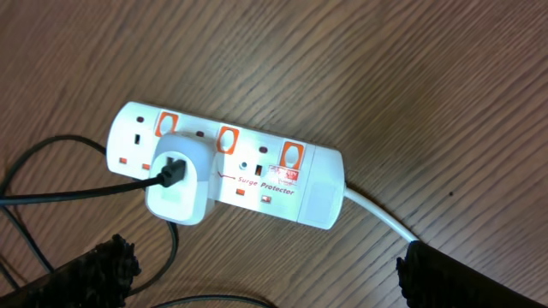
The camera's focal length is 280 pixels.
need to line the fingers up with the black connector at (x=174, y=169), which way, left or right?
Left.

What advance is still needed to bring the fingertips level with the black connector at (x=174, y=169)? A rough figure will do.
9 cm.

